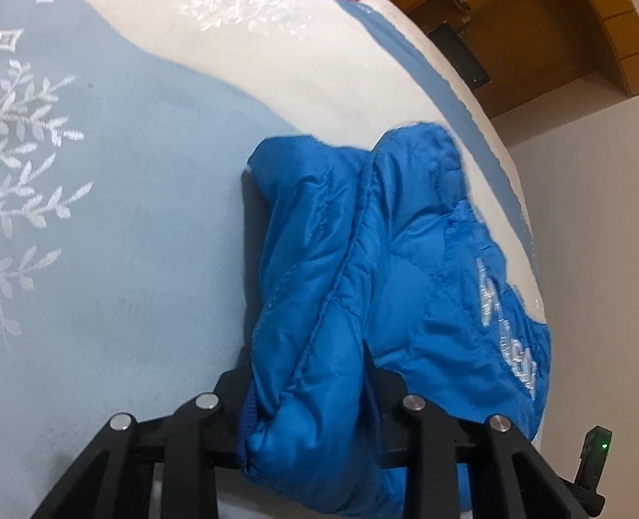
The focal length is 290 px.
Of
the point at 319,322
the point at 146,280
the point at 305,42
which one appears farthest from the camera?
the point at 305,42

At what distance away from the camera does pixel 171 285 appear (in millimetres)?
122

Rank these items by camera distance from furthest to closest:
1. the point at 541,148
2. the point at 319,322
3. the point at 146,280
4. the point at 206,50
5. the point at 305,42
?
the point at 541,148
the point at 305,42
the point at 206,50
the point at 146,280
the point at 319,322

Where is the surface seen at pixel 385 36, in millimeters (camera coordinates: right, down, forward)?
(122, -411, 412)

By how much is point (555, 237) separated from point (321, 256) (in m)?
1.73

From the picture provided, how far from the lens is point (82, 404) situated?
0.263 ft

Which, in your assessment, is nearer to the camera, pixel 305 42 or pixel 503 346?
pixel 503 346

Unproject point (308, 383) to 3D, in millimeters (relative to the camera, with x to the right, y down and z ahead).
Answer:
(-3, 36, 80)

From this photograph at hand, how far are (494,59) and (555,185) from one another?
1.33m

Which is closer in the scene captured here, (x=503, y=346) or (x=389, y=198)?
(x=389, y=198)

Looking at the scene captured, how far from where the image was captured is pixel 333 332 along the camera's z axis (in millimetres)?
91

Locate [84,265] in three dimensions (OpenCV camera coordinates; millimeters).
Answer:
(-103, 1, 99)

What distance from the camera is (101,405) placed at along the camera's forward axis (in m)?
0.09

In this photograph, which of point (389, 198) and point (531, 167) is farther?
point (531, 167)

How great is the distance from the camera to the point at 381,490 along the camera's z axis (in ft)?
0.29

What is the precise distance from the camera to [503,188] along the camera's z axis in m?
0.65

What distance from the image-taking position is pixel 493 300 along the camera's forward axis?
20.8 cm

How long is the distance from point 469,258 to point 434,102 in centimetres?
39.0

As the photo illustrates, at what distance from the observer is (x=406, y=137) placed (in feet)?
0.60

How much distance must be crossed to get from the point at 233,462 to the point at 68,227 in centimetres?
12.1

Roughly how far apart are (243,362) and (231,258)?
0.05m

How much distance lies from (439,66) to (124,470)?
0.99 m

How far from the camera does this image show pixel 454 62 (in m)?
1.23
